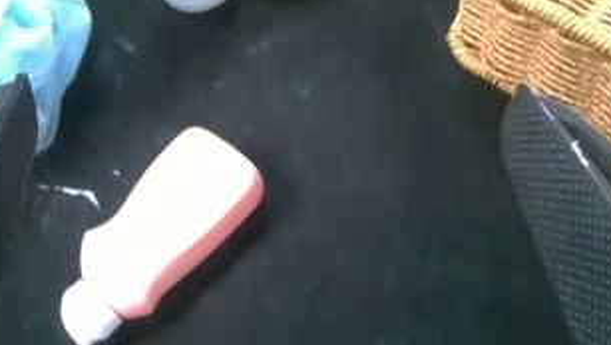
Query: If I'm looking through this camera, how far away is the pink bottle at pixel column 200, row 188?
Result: 31.4 cm
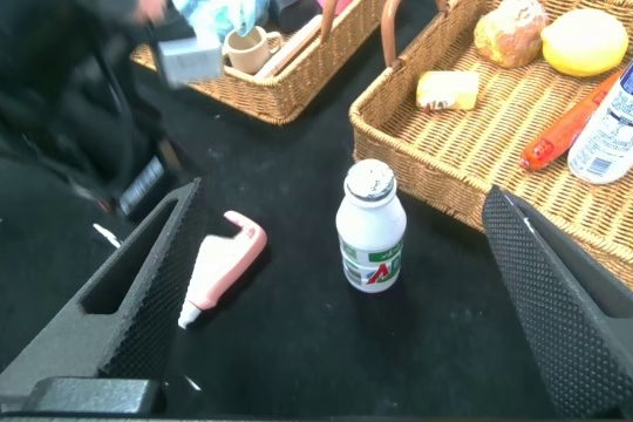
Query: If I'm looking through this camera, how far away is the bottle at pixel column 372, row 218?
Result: 25.6 cm
